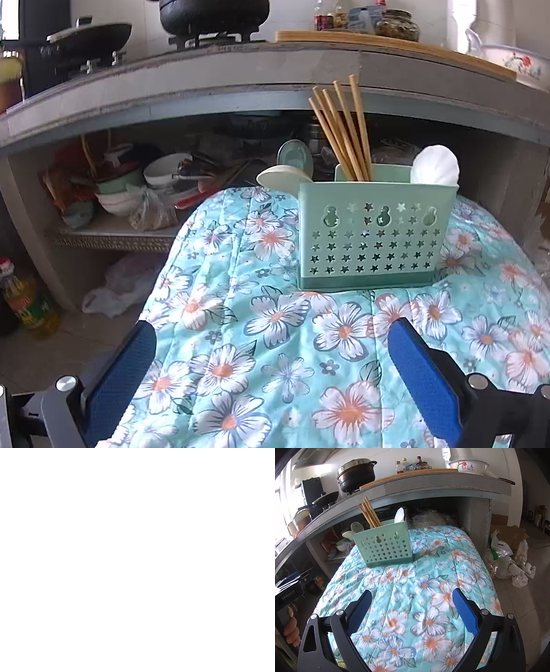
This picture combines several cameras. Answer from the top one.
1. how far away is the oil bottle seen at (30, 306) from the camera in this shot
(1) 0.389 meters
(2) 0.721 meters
2
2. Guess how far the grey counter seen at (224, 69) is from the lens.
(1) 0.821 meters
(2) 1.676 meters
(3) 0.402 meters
3
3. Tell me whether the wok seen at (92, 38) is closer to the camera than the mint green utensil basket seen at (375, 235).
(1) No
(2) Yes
1
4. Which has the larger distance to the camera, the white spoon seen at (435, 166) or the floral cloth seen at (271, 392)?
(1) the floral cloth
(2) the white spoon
2
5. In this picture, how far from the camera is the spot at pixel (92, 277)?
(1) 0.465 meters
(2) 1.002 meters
2
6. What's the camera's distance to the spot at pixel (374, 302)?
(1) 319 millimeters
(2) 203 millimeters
1
